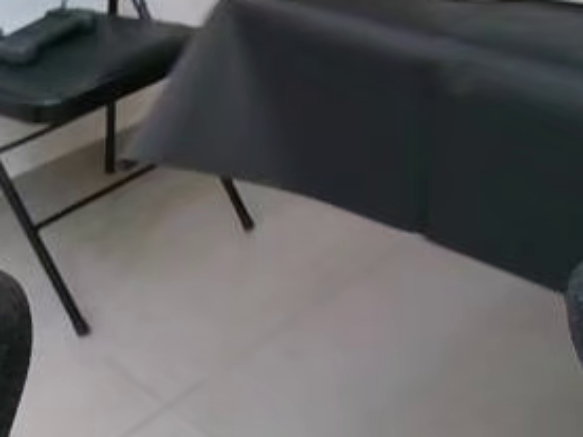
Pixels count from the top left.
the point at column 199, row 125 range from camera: 585 mm
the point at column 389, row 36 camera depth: 491 mm
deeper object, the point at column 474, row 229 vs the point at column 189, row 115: the point at column 189, row 115
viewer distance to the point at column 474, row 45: 466 mm
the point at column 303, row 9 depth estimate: 529 mm
